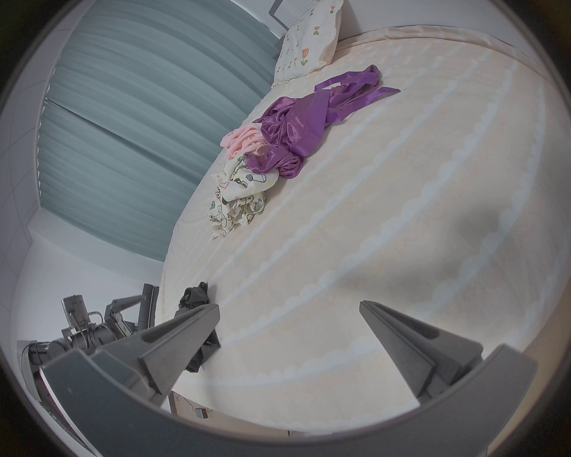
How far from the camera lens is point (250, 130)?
0.30 m

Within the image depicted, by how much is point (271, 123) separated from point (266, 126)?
1.2cm

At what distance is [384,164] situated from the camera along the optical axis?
0.16m

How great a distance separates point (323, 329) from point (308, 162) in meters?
0.26

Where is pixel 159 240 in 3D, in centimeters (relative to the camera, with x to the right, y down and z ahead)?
(-187.9, 17.1, 192.2)

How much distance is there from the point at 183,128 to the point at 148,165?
0.56 metres

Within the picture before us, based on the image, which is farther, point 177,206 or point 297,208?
point 177,206

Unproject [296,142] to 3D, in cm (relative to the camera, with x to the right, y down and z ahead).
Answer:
(1.9, -15.2, 25.3)

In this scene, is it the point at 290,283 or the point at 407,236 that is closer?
the point at 407,236

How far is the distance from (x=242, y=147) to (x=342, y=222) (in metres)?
0.29

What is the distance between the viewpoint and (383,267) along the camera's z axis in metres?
0.13

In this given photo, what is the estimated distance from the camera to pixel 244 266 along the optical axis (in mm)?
282

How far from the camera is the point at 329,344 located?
0.429ft

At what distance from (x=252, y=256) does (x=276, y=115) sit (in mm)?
285

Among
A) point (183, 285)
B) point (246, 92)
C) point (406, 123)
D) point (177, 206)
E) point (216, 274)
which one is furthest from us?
point (177, 206)

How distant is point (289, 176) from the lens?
281 mm

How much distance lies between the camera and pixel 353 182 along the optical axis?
18.5cm

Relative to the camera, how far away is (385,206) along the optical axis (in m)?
0.15

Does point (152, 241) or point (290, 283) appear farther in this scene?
point (152, 241)

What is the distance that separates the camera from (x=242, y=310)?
0.24 m

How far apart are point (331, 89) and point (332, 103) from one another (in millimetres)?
39

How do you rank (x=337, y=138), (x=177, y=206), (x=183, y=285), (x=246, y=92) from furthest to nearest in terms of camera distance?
(x=177, y=206), (x=246, y=92), (x=183, y=285), (x=337, y=138)

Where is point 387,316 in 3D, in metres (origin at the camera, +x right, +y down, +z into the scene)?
(0.053, 0.045, 0.064)
